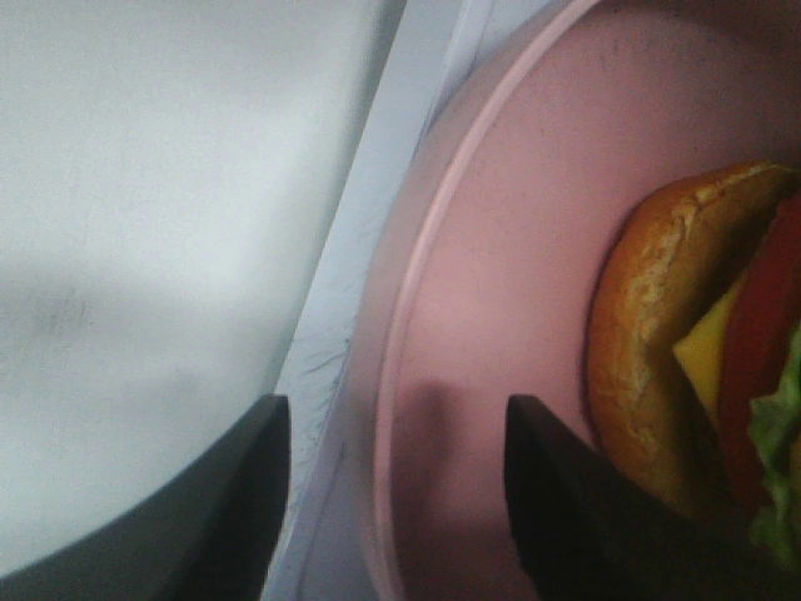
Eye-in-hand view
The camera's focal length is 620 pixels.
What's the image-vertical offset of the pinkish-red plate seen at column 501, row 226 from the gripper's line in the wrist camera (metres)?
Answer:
0.027 meters up
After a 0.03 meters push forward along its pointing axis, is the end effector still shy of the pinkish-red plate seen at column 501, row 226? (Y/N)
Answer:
Y
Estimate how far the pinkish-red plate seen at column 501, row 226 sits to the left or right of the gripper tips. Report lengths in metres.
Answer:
0.027 meters right
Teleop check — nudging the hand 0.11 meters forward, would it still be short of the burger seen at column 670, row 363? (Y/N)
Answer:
N
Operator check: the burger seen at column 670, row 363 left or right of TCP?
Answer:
right
